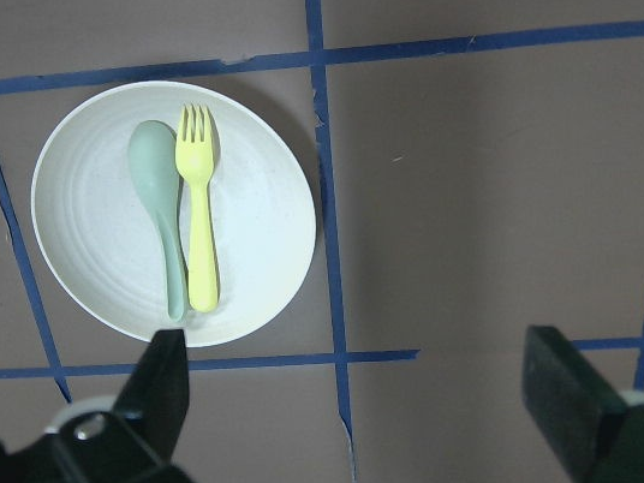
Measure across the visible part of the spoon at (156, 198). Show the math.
Physical size ≈ 14.8 cm
Edge pixels: (147, 120), (171, 318)
Apparent size = √((171 − 147)² + (318 − 120)²) = 199 px
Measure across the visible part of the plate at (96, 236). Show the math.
Physical size ≈ 19.7 cm
Edge pixels: (31, 193), (315, 232)
Apparent size = √((315 − 31)² + (232 − 193)²) = 287 px
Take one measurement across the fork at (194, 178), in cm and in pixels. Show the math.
Physical size ≈ 15.4 cm
Edge pixels: (192, 104), (199, 310)
Apparent size = √((199 − 192)² + (310 − 104)²) = 206 px
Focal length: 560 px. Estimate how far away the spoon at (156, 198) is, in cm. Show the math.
Depth = focal length × physical size ÷ apparent size = 560 × 14.8 ÷ 199 = 41.6 cm
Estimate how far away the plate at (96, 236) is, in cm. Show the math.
Depth = focal length × physical size ÷ apparent size = 560 × 19.7 ÷ 287 = 38.4 cm
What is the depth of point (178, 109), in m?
0.378
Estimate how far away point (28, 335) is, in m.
0.463
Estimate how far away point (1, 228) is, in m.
0.428
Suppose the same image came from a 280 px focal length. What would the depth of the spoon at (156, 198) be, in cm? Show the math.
Depth = focal length × physical size ÷ apparent size = 280 × 14.8 ÷ 199 = 20.8 cm
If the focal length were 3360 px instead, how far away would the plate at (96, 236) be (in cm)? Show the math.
Depth = focal length × physical size ÷ apparent size = 3360 × 19.7 ÷ 287 = 230.6 cm
